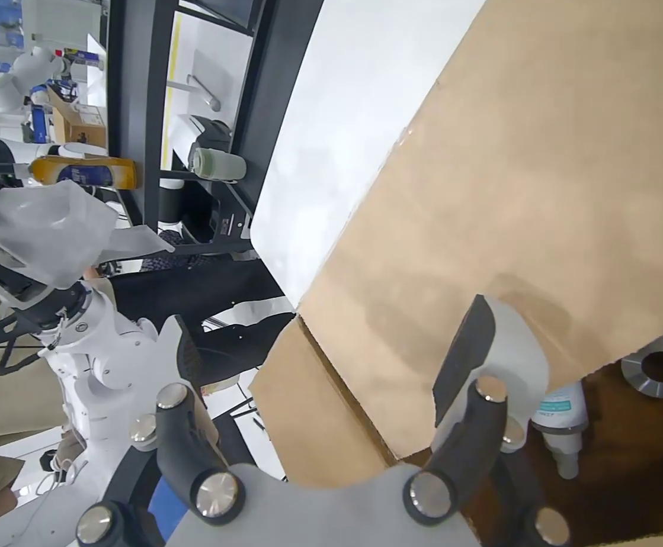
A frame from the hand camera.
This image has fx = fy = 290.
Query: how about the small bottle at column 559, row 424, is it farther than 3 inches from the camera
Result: yes
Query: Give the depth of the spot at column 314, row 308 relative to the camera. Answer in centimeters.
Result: The depth of the spot at column 314, row 308 is 20.1 centimeters.
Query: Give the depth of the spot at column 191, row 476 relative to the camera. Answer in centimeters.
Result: Seen from the camera, the spot at column 191, row 476 lies at a depth of 6.3 centimeters.
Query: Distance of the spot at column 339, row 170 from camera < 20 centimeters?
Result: no
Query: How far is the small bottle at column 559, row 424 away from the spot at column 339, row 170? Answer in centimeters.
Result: The estimated distance from the spot at column 339, row 170 to the small bottle at column 559, row 424 is 34.6 centimeters.
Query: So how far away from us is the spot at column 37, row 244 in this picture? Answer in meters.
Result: Seen from the camera, the spot at column 37, row 244 lies at a depth of 0.201 meters.
